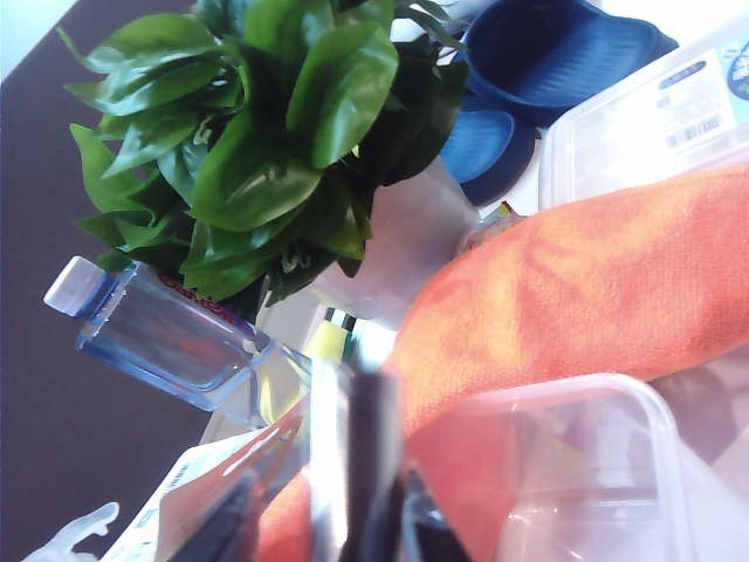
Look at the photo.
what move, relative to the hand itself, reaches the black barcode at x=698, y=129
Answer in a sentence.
Shift 17.3 cm right, 1.3 cm up and 22.3 cm forward.

